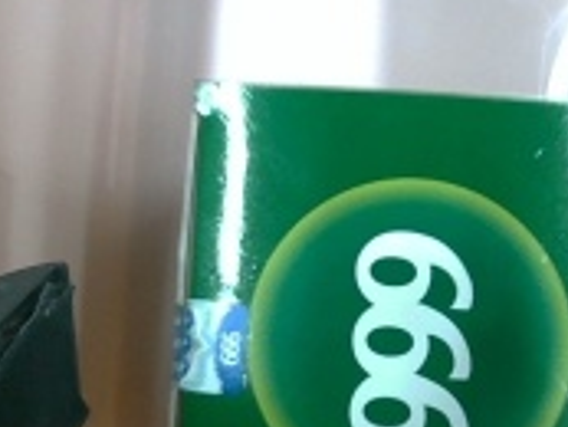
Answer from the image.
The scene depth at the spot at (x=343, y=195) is 4.8 inches.
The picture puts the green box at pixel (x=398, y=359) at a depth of 4.6 inches.
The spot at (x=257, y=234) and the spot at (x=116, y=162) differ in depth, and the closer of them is the spot at (x=257, y=234).
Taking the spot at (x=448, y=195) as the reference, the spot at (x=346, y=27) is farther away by 3.2 inches.
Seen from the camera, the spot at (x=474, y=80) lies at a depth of 7.8 inches.
